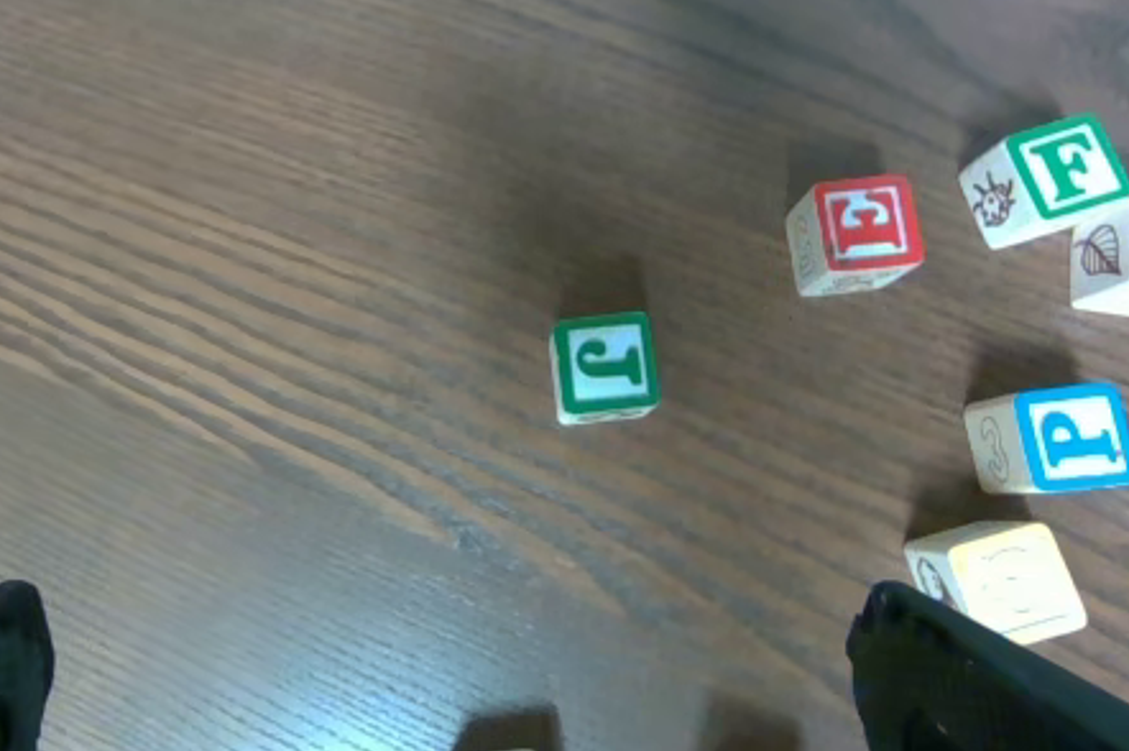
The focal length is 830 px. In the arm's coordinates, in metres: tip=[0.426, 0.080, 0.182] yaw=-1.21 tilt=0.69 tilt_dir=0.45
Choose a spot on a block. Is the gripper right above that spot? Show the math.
Block: pixel (1045, 174)
Spot straight below the gripper: (479, 565)
Offset right in the image ≈ 0.179 m
Offset up in the image ≈ 0.121 m
Image right, in the arm's axes = (cos(yaw), sin(yaw)) = (cos(-1.21), sin(-1.21)) = (0.353, -0.936)
Image up, in the arm's axes = (-sin(yaw), cos(yaw)) = (0.936, 0.353)
Move = offset right · image right + offset up · image up = 0.179 · (0.353, -0.936) + 0.121 · (0.936, 0.353) = (0.176, -0.125) m
Target = tip + move = (0.426, 0.080) + (0.176, -0.125) = (0.602, -0.045) m
Distance to move = √(0.176² + (-0.125)²) = 0.216 m
Lined up (within 0.02 m)? 0.216 ≥ 0.02, so no
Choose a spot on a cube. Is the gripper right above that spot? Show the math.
Cube: pixel (854, 220)
Spot straight below the gripper: (479, 565)
Offset right in the image ≈ 0.119 m
Offset up in the image ≈ 0.107 m
Image right, in the arm's axes = (cos(yaw), sin(yaw)) = (cos(-1.21), sin(-1.21)) = (0.353, -0.936)
Image up, in the arm's axes = (-sin(yaw), cos(yaw)) = (0.936, 0.353)
Move = offset right · image right + offset up · image up = 0.119 · (0.353, -0.936) + 0.107 · (0.936, 0.353) = (0.142, -0.074) m
Target = tip + move = (0.426, 0.080) + (0.142, -0.074) = (0.568, 0.006) m
Distance to move = √(0.142² + (-0.074)²) = 0.160 m
Lined up (within 0.02 m)? 0.160 ≥ 0.02, so no
